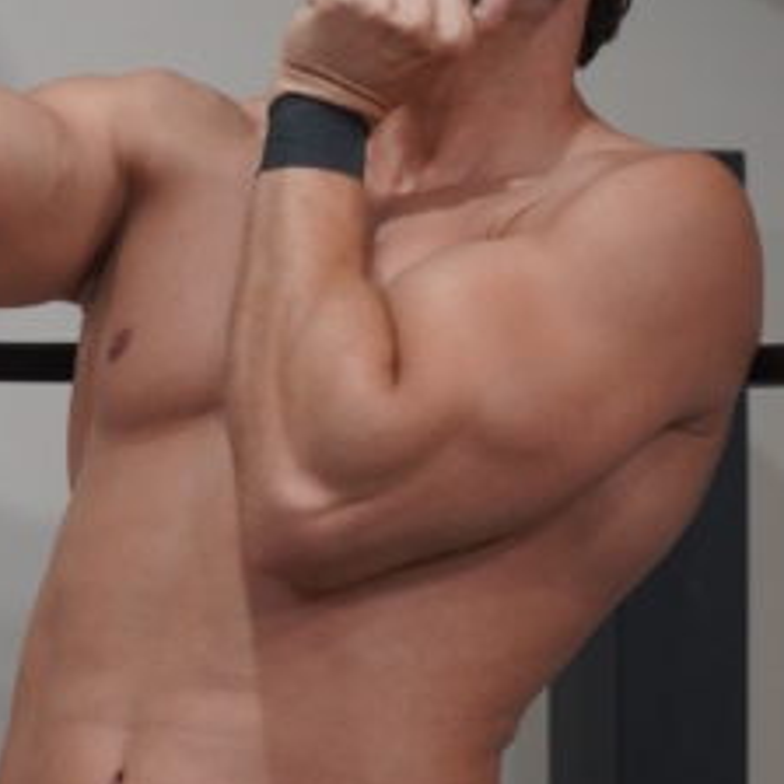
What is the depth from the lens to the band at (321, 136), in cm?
408.0
